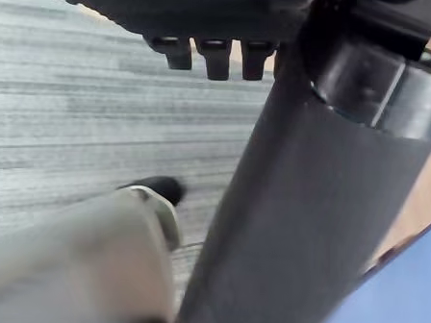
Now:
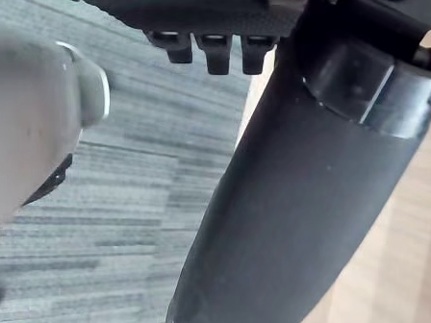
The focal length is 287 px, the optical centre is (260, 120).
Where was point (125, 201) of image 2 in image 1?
hidden
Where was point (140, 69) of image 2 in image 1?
[203, 164]
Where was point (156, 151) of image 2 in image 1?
hidden
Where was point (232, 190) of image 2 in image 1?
on the gripper
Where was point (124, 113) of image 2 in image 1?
[202, 209]
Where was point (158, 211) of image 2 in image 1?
hidden
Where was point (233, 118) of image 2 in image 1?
hidden
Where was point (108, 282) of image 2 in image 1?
out of view
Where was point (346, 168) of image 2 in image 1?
moved
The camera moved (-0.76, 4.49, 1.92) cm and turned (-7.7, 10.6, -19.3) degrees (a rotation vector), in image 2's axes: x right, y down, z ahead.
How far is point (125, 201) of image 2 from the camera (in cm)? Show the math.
In image 1: hidden, so can't triangulate
Depth ≈ 50.5 cm
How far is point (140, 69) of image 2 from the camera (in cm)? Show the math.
In image 1: (203, 164)
Lens distortion: small
With the camera's turn undone = (203, 164) rotated by (7.7, -10.6, 19.3) degrees = (141, 96)
Parallax in y = 96 - 69 = 27 px
Pixels from centre = 96 - 120 = -24 px
Depth = (focal length * move down - pixels from centre * move ahead) / parallax = (287 * 4.49 - (-24) * 1.92) / 27 = (1288.63 - (-46.08)) / 27 = 1334.71 / 27 = 49.4 cm
